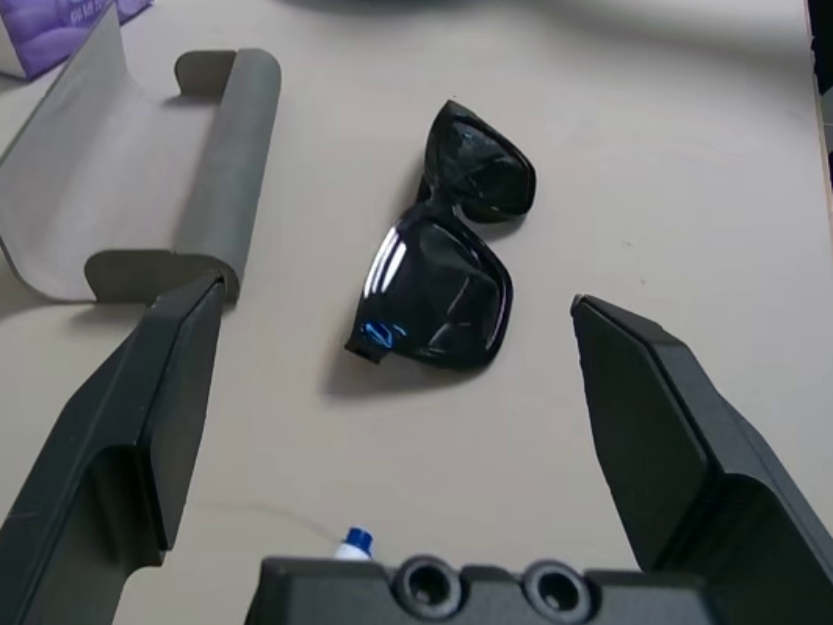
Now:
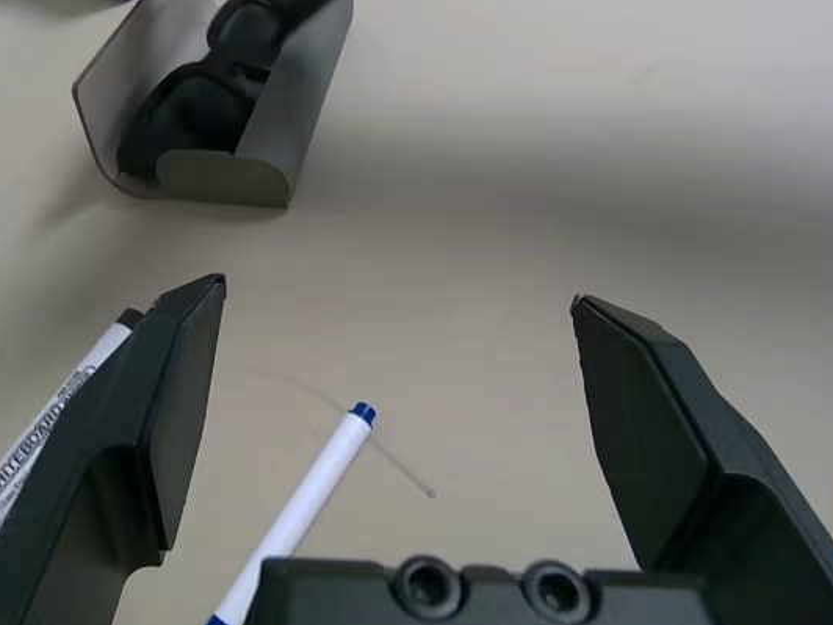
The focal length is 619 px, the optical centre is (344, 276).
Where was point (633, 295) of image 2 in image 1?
hidden
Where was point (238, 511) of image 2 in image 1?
out of view
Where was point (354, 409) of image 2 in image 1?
[342, 539]
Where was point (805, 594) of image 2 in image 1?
on the gripper
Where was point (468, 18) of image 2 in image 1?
[399, 85]
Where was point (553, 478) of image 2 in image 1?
hidden
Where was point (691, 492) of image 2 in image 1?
on the gripper
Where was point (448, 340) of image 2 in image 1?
[433, 442]
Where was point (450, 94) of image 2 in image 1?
[392, 166]
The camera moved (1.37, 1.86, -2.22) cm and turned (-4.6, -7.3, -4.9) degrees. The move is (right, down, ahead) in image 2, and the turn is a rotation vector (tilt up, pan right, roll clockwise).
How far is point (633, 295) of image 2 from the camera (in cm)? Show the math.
In image 1: hidden, so can't triangulate
Depth by eye ≈ 23.4 cm
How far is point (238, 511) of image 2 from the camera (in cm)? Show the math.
In image 1: out of view, so can't triangulate
Depth by eye ≈ 19.2 cm
